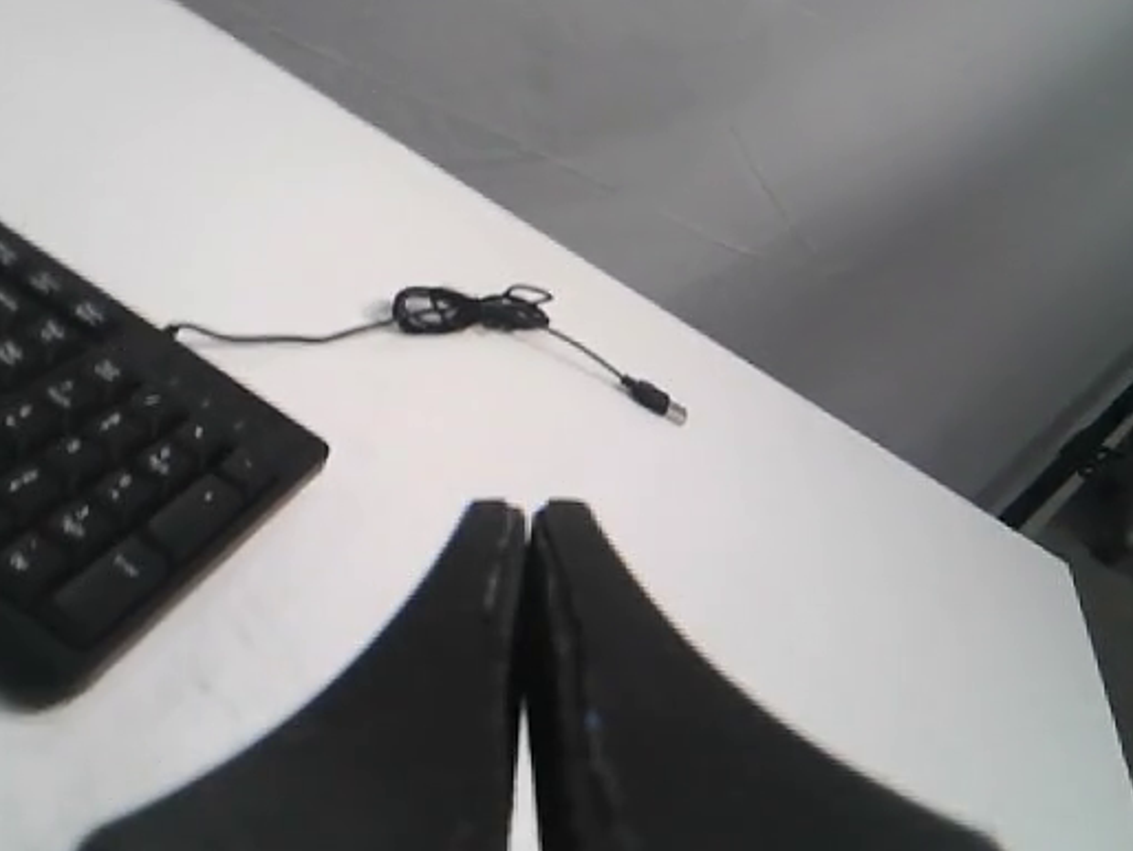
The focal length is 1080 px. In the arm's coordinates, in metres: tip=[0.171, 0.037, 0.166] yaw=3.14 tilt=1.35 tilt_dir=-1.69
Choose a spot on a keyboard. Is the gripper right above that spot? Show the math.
Keyboard: at (9, 433)
Going straight down, the gripper lands: below the picture
Error right in the picture ≈ -0.076 m
Error up in the picture ≈ 0.160 m
Picture right, in the arm's axes = (cos(yaw), sin(yaw)) = (cos(3.14), sin(3.14)) = (-1.000, 0.002)
Picture up, in the arm's axes = (-sin(yaw), cos(yaw)) = (-0.002, -1.000)
Move = error right * picture right + error up * picture up = -0.076 * (-1.000, 0.002) + 0.160 * (-0.002, -1.000) = (0.076, -0.160) m
New position = tip + move = (0.171, 0.037) + (0.076, -0.160) = (0.247, -0.123) m
Distance to move = sqrt(0.076^2 + (-0.160)^2) = 0.177 m
Lined up (within 0.02 m)? 0.177 >= 0.02, so no
